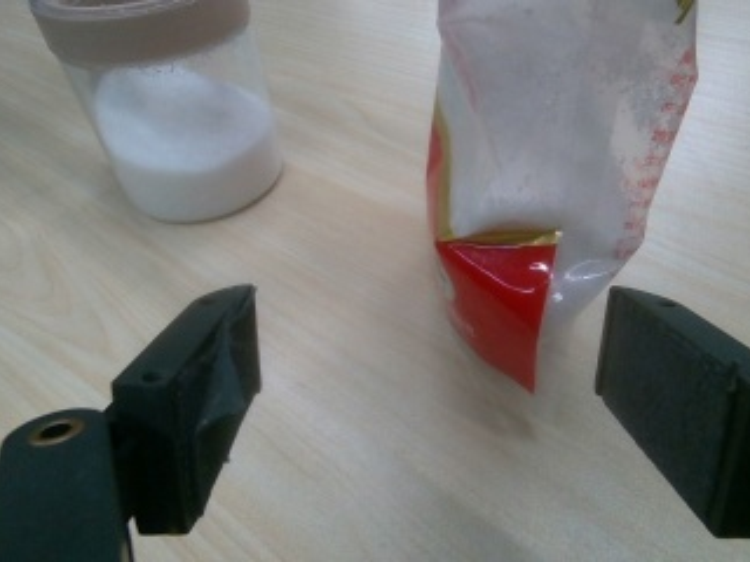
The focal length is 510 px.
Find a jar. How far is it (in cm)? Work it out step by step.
Pixel: (172, 115)
Edge pixels: (90, 117), (261, 79)
Span in the image = √((261 - 90)² + (117 - 79)²) = 175 px
Physical span ≈ 7.2 cm
Distance from the camera = focal length · physical span / span in the image = 510 · 7.2 / 175 = 21.0 cm
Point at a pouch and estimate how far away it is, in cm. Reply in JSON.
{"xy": [554, 151], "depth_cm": 10.8}
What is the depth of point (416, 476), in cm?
14.9
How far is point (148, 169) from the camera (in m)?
0.218
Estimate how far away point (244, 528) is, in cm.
14.2
